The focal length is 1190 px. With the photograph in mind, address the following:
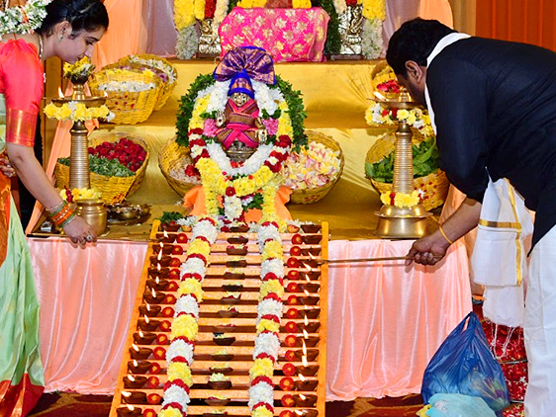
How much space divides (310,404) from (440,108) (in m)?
1.17

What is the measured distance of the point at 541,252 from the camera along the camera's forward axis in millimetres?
3921

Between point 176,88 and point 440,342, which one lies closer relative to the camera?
point 440,342

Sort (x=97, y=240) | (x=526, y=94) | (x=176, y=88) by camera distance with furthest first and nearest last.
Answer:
(x=176, y=88) > (x=97, y=240) > (x=526, y=94)

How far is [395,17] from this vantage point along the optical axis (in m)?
7.98

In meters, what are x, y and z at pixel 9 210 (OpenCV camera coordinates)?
(-1.11, 0.01, 4.86)

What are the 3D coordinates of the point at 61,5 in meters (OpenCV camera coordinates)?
(-0.87, -0.82, 4.74)

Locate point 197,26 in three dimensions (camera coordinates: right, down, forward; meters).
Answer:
(-0.51, -1.16, 7.52)

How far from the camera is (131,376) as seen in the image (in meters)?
4.37

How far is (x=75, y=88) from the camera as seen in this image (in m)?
5.41

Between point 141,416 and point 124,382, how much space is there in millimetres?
189

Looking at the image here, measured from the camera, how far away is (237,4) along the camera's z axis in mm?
7446

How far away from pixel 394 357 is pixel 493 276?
38.5 inches

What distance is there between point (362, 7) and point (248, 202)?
249 cm

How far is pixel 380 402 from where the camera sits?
5.07 m

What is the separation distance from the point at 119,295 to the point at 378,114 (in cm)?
143

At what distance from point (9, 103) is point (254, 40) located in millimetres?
2555

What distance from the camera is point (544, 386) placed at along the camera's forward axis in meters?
3.90

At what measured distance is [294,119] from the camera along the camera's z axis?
18.2ft

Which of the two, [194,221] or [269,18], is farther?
[269,18]

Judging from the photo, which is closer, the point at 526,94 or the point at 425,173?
the point at 526,94

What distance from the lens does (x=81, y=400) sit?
511cm

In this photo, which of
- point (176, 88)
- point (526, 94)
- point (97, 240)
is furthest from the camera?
point (176, 88)
